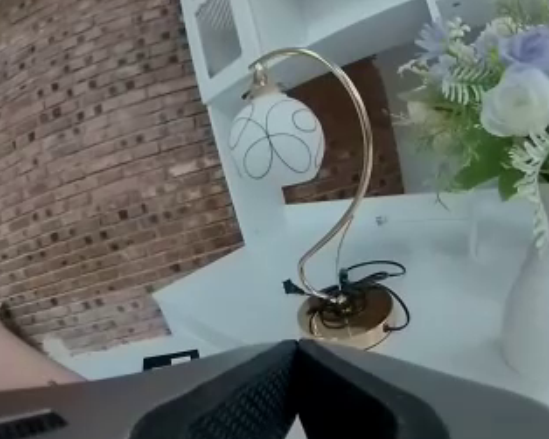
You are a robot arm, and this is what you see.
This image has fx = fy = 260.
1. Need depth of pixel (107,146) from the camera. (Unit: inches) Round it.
Roughly 41 in from the viewpoint.
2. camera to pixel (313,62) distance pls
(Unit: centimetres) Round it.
About 65 cm.
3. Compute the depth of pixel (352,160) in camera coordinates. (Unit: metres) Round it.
The camera is 1.21 m from pixel (352,160).
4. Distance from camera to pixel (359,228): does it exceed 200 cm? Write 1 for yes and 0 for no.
0
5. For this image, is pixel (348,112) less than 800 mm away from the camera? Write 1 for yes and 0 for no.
0
